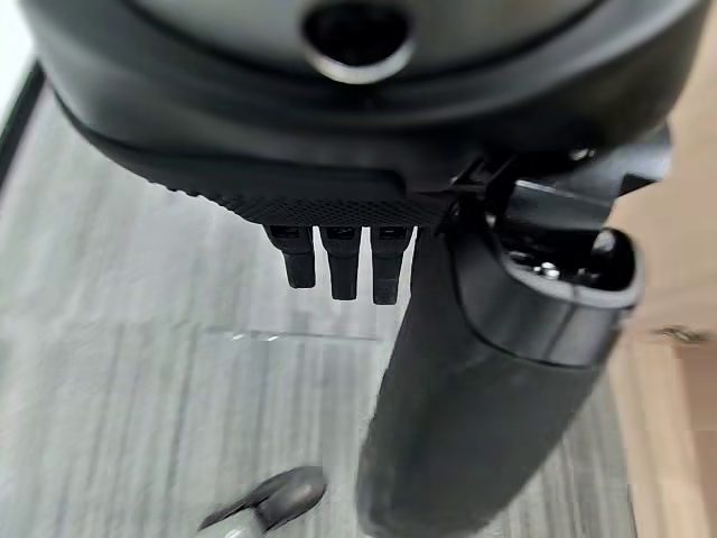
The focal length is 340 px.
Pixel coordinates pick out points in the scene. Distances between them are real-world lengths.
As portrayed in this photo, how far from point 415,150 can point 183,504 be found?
2.103ft

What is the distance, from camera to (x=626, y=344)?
728 millimetres

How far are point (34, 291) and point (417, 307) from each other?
2.365 feet

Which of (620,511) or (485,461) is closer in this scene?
(485,461)

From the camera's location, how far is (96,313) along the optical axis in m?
0.547

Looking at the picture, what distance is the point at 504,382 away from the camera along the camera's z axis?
61 mm

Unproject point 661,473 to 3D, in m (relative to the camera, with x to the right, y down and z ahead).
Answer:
(0.552, 0.366, 0.650)

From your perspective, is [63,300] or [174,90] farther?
[63,300]

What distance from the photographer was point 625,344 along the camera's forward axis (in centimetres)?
73.1

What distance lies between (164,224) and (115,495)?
43.2 cm

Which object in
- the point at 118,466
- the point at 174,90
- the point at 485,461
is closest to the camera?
the point at 174,90

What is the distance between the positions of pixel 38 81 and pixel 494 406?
0.946 metres

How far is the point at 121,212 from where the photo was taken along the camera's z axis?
60.4 cm

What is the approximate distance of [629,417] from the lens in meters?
0.712

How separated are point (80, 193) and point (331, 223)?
73.3cm

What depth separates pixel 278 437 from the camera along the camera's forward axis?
561 millimetres

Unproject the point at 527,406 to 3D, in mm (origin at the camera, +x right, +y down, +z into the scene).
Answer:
(28, 23, 64)

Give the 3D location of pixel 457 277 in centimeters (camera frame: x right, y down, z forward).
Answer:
(1.5, -0.1, 6.0)

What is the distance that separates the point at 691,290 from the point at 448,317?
0.716 meters

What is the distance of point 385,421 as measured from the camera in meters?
0.088

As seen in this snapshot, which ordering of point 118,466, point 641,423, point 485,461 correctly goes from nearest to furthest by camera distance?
point 485,461 → point 118,466 → point 641,423

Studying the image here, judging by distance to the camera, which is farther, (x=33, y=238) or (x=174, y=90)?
(x=33, y=238)

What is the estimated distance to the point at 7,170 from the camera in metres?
0.573
